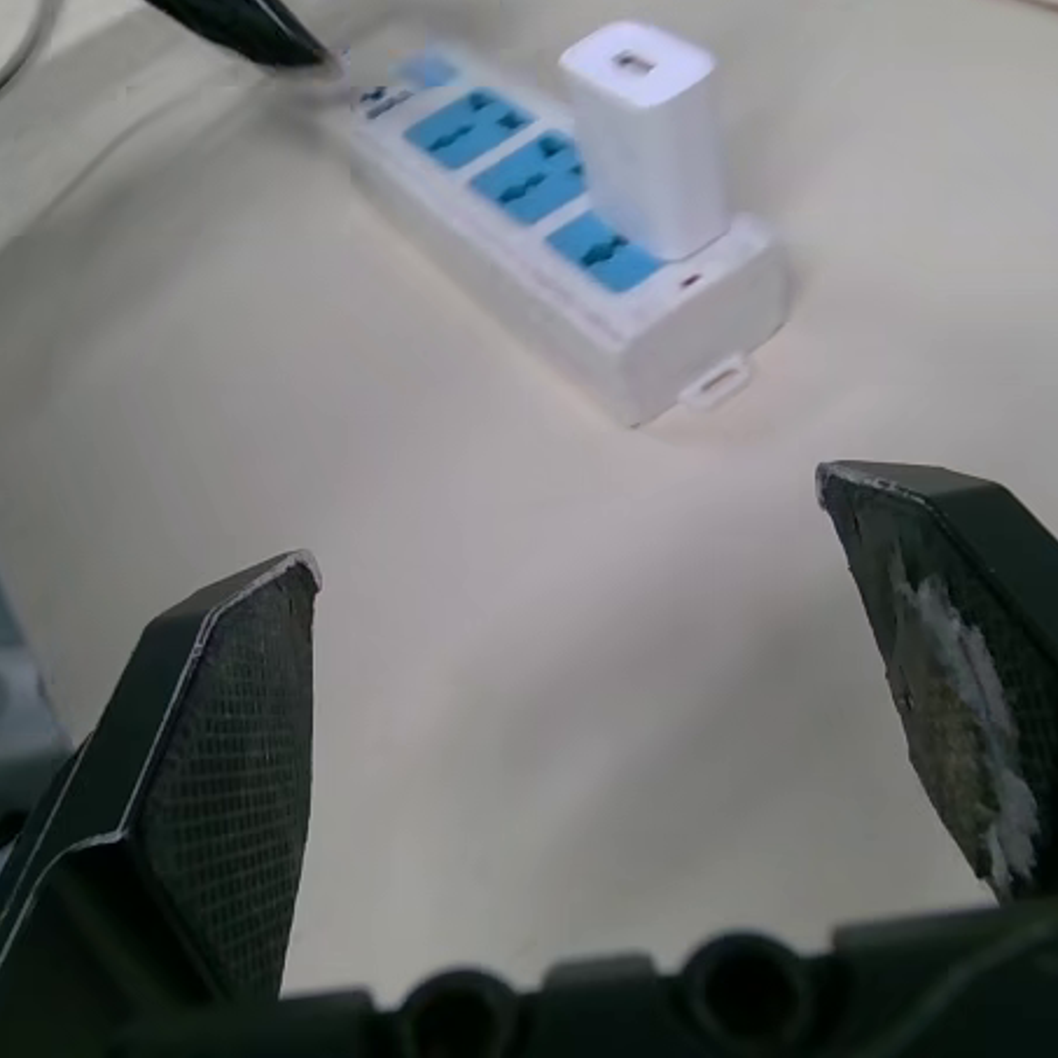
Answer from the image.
[request] From the white charger at (636, 78), how far is the power strip at (465, 152)?
[reply] 0.079 metres
[request] I want to know how far the power strip is from the camera.
[reply] 0.266 metres
[request] Could you tell me the width of the white charger at (636, 78)?
[reply] 0.033 metres
